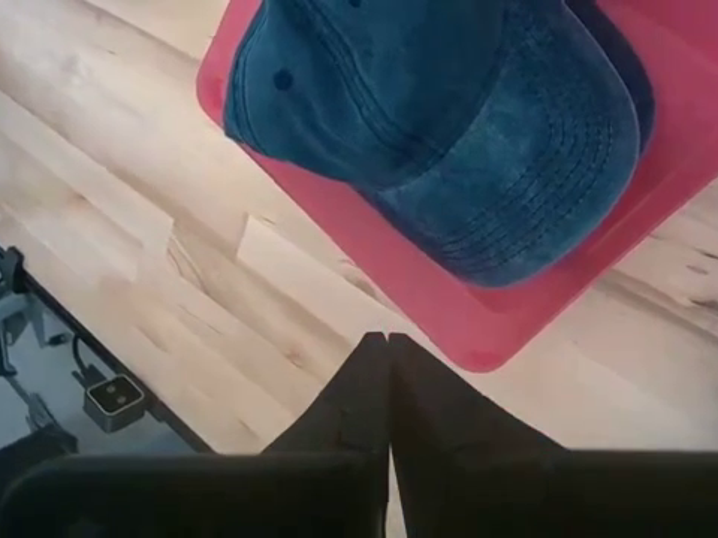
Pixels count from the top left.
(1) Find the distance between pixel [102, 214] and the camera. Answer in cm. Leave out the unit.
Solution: 49.7
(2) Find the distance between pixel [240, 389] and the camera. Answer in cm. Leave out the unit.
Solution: 44.5
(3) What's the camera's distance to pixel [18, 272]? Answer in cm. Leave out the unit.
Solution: 60.1
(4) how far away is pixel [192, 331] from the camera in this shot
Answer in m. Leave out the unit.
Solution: 0.462
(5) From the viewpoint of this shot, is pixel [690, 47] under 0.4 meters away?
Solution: yes
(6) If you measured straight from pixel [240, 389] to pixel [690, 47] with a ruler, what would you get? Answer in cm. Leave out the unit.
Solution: 40.5
